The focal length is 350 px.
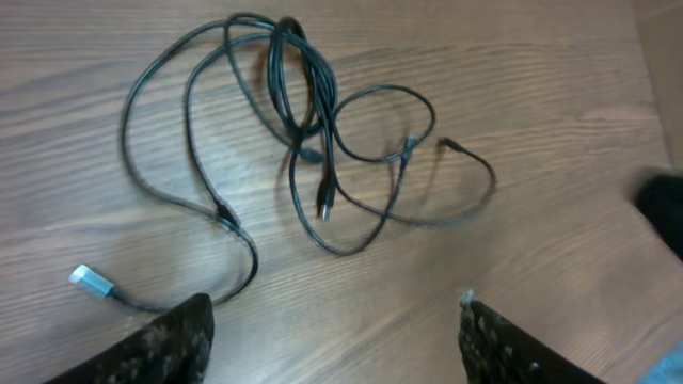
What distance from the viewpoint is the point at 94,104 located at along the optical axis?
0.268m

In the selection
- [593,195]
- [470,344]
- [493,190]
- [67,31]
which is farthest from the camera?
[593,195]

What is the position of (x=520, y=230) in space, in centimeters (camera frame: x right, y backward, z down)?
(23.6, -45.9, 5.1)

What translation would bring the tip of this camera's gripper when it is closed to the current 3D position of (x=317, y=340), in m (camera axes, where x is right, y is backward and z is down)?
(-0.023, -0.230, 0.106)

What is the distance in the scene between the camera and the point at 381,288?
14.19 inches

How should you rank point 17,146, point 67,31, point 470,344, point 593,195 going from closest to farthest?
point 470,344, point 17,146, point 67,31, point 593,195

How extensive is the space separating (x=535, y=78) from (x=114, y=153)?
0.536 metres

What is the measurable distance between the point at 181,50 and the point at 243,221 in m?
0.158

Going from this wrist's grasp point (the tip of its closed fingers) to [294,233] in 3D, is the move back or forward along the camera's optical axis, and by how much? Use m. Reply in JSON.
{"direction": "forward", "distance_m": 0.231}

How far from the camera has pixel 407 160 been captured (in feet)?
1.268

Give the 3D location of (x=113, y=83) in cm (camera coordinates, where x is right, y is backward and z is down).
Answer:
(-18.3, -27.5, -8.7)

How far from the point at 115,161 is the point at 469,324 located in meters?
0.282

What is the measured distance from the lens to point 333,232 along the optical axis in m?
0.344

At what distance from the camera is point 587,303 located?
1.655 ft

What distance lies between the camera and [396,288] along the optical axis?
0.368 m

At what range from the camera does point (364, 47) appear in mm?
382

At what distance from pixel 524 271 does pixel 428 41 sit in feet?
1.053

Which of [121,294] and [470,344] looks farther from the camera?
[121,294]

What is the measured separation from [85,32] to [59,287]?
0.196m

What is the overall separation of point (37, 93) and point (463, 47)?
1.459 feet

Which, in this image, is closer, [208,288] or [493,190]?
[208,288]

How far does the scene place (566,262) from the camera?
0.494 m

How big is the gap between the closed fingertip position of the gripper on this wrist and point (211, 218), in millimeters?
230

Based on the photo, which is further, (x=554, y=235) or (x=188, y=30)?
(x=554, y=235)

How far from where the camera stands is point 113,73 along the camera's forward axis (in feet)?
0.906

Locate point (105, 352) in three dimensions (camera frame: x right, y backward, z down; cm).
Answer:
(-4.3, -6.2, 2.9)

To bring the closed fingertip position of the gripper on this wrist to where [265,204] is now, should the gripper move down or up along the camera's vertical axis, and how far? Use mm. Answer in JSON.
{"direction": "up", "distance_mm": 23}
